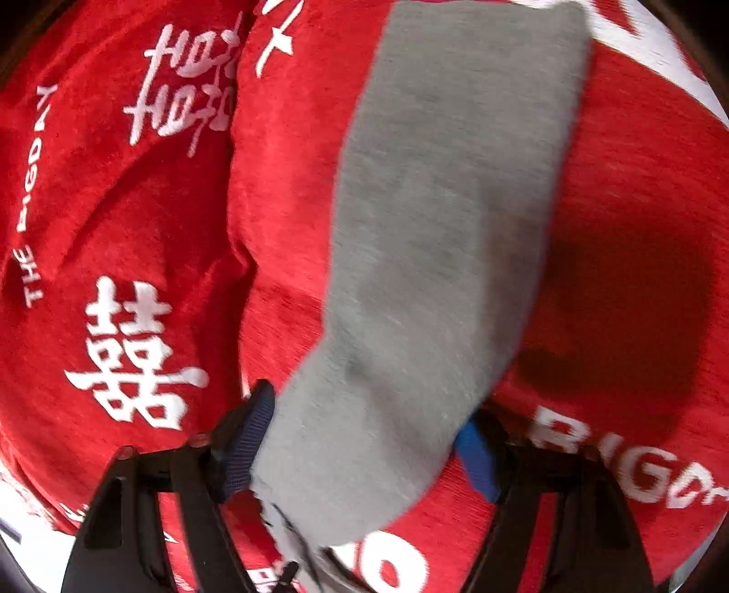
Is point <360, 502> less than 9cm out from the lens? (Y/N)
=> N.
